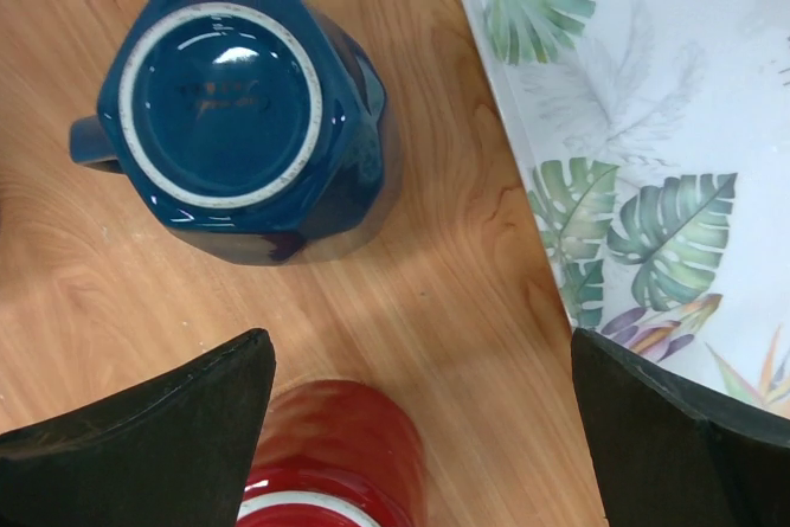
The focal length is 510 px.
**Suppose the handle near [92, 154] gets bumped rightward in the photo. Does that move it toward the centre?
Options: yes | no**
yes

**To centre the blue mug near [243, 124], which direction would be productive to pan, left or right?
Options: right | left**
left

**Which side of the red mug near [334, 506], left or right in the camera view, faces away from the handle near [92, 154]?
Options: right | left**
right

**If you swept your gaze across the photo from one side edge to the other, which edge, left or right, should you start from to reach the blue mug near [243, 124] as early as possible?
Options: right | left**
left

